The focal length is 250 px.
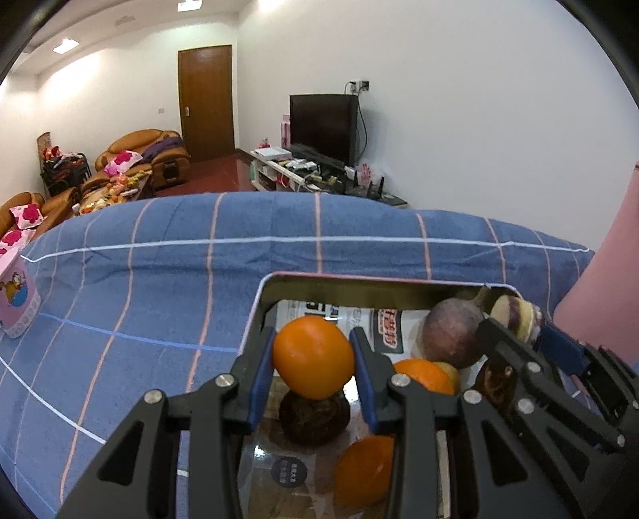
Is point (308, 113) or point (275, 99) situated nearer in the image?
point (308, 113)

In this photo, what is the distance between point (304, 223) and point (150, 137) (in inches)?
149.71

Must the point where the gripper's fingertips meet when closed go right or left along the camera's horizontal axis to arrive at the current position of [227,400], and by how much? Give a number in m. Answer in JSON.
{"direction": "left", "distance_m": 0.028}

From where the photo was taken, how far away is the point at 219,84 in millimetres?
2887

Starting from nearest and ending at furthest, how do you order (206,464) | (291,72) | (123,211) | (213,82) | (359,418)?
(206,464), (359,418), (123,211), (291,72), (213,82)

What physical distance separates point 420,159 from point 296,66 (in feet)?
5.08

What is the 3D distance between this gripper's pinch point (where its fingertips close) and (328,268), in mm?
71

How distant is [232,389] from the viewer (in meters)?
0.07

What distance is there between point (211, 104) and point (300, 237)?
4.26 metres

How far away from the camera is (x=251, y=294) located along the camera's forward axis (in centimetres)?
18.8

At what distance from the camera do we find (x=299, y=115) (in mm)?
1562

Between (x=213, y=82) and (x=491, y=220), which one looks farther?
(x=213, y=82)

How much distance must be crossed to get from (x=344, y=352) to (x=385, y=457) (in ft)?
0.18

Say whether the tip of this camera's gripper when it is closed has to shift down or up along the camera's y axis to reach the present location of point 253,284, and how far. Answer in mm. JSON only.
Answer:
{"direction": "up", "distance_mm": 26}

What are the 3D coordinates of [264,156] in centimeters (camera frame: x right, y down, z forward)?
(-39.0, -94.5, 179.2)

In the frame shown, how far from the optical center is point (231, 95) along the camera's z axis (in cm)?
311.2

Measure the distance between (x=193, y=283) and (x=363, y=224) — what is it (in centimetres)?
14.9

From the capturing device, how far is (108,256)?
18.9 centimetres

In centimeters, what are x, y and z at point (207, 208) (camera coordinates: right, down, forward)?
(-9.4, -5.8, 20.1)

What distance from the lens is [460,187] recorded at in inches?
35.83

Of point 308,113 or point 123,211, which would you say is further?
point 308,113

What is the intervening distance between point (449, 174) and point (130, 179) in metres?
2.20

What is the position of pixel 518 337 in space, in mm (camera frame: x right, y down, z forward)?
(107, 33, 90)

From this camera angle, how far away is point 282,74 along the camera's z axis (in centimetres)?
184.2

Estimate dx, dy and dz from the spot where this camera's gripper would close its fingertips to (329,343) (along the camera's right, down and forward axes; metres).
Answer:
(0.007, -0.006, -0.034)

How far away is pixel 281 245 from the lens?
0.627ft

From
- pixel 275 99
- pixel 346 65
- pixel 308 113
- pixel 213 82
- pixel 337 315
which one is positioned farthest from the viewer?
pixel 213 82
